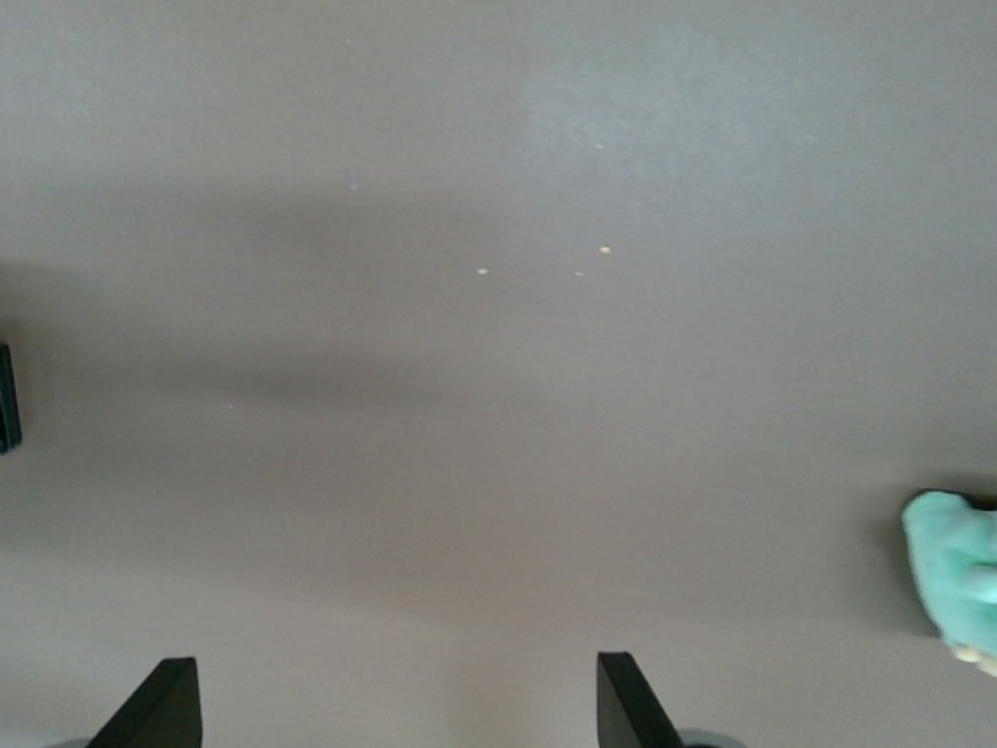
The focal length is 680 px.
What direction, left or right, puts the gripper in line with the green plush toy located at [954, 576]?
Right.
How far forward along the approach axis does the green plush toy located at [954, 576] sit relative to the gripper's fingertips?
0.261 m.
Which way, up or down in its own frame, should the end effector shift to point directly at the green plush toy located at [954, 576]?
Down.
